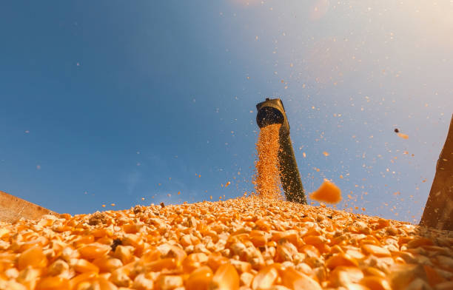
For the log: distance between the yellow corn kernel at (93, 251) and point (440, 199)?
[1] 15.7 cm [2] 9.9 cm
1
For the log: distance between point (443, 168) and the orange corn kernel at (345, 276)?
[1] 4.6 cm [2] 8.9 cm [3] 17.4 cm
2
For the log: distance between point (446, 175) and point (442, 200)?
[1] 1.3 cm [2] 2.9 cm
1
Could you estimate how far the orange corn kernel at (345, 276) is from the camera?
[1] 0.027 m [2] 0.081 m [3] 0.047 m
2
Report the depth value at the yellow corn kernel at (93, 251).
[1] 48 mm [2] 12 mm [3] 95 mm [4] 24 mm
3
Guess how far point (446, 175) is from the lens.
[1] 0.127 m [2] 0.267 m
1
